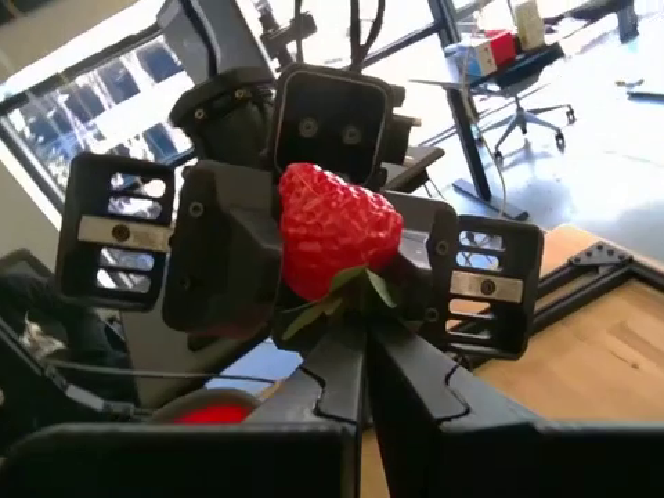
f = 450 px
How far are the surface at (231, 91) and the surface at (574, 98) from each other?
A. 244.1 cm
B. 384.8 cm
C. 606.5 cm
B.
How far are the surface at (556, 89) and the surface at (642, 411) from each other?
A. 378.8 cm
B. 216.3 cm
A.
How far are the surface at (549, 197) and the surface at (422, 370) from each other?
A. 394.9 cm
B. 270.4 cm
B.
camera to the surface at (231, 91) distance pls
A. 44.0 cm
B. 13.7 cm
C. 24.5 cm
C.
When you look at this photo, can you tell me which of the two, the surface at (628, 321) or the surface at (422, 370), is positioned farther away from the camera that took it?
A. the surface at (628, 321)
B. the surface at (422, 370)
A.
